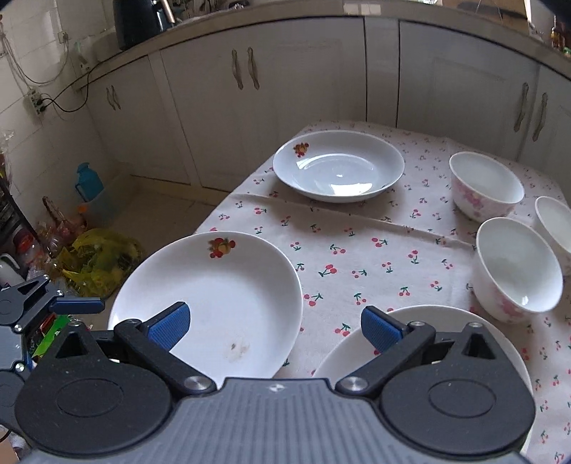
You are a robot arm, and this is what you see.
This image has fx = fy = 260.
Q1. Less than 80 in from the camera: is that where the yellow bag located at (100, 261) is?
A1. Yes.

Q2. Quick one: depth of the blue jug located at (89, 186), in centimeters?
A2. 123.2 cm.

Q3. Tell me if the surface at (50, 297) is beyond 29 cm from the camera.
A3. No.

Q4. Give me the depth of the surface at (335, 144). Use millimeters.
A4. 405 mm.

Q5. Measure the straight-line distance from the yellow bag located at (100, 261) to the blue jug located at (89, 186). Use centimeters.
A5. 60.0 cm.

